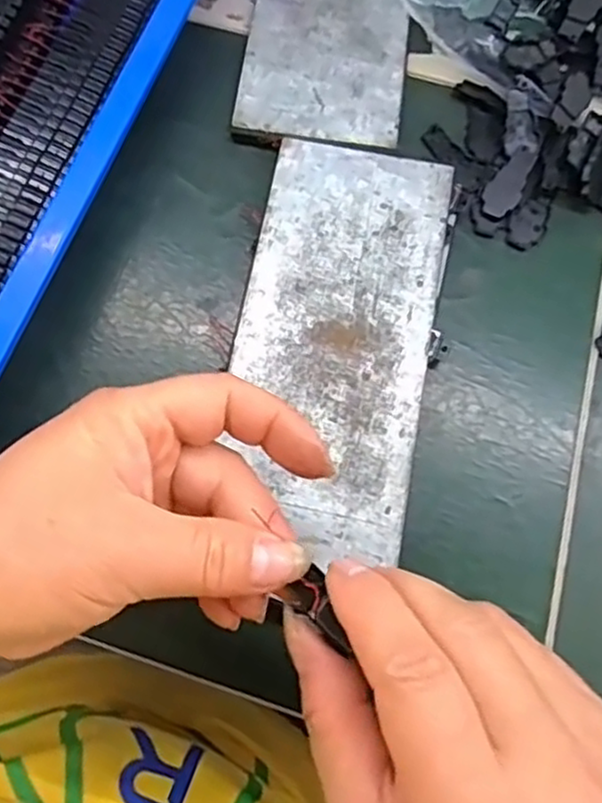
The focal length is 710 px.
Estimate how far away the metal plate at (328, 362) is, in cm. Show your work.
Edges: (384, 152), (319, 566)
Real span ~ 17.9 cm
Span in the image = sqrt((384 - 319)**2 + (566 - 152)**2) = 419 px
Distance from the camera = focal length * real span / span in the image = 710 * 17.9 / 419 = 30.3 cm
